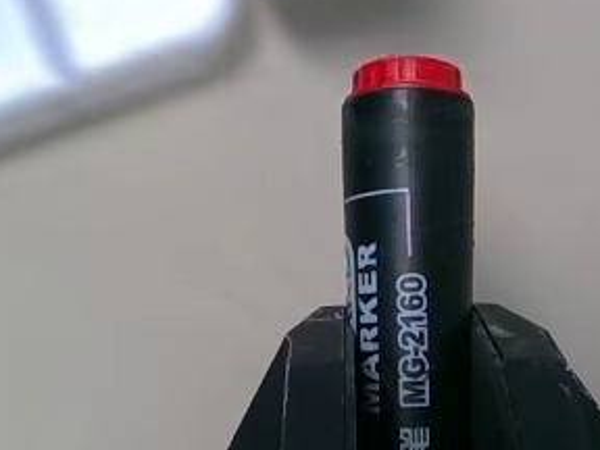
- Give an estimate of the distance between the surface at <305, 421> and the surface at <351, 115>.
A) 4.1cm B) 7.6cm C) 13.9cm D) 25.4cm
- A
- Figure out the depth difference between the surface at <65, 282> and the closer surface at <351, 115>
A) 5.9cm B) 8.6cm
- B
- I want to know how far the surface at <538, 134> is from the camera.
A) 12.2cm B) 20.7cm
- B
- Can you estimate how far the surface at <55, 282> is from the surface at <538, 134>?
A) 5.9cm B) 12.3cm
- B
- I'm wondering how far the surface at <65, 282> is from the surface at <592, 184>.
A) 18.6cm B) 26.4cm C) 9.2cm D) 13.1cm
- D
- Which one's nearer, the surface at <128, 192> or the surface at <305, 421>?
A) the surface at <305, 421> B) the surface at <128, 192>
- A
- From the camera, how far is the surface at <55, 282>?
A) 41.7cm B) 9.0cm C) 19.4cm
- C
